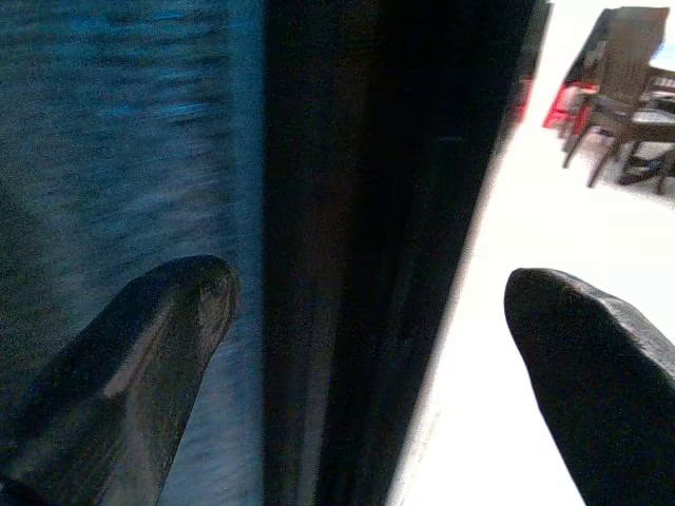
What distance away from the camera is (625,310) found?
0.071 meters

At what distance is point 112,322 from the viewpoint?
66 millimetres

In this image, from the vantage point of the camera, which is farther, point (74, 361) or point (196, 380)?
point (196, 380)

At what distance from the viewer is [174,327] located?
70mm

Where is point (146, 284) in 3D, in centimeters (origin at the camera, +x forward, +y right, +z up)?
(7.5, -3.4, -0.6)

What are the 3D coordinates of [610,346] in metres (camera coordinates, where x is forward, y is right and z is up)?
(0.069, 0.044, -0.016)

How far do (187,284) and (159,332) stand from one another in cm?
1.4

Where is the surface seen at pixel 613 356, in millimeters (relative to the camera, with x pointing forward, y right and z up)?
(68, 44, -17)

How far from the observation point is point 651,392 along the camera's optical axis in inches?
2.41

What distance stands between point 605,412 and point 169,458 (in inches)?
2.86

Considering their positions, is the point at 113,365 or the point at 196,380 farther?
the point at 196,380

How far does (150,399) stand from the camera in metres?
0.063

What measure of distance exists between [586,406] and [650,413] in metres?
0.013

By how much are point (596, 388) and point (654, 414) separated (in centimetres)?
1.0

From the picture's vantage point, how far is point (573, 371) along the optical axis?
0.077m

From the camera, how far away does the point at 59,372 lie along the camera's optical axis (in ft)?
0.191

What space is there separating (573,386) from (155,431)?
0.071 meters

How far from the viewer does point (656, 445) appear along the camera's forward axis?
0.061 metres

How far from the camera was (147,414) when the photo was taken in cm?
6.2
